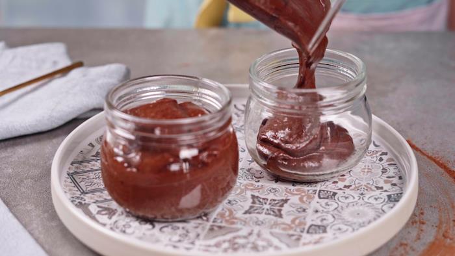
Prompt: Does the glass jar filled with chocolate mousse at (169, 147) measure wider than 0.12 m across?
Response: No

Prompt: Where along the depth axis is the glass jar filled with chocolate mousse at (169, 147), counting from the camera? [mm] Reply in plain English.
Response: From the lens, the glass jar filled with chocolate mousse at (169, 147) is about 543 mm away.

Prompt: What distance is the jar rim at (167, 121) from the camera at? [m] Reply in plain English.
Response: The camera is separated from the jar rim at (167, 121) by 0.539 m.

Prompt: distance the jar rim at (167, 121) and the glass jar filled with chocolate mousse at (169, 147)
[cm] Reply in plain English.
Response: The jar rim at (167, 121) and the glass jar filled with chocolate mousse at (169, 147) sit about 1.6 cm from each other.

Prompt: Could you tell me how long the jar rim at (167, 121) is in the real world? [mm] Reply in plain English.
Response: Physically, the jar rim at (167, 121) is about 78 mm in length.

